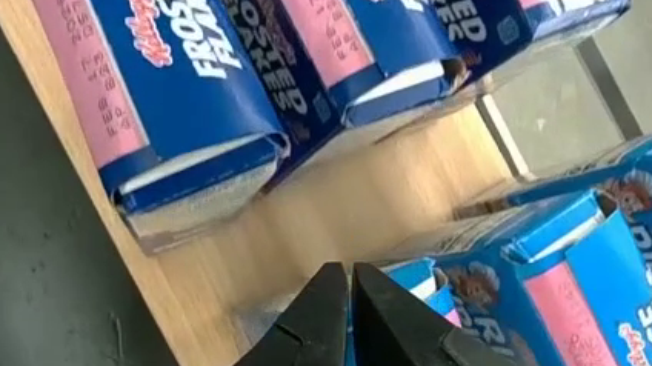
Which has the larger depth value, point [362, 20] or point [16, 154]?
Point [16, 154] is deeper.

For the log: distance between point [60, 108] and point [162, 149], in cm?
Roughly 15 cm in a straight line.

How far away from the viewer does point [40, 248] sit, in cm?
It's roughly 24 cm from the lens.

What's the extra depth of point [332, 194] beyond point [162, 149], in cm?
That's about 14 cm.

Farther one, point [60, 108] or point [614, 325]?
Point [60, 108] is deeper.

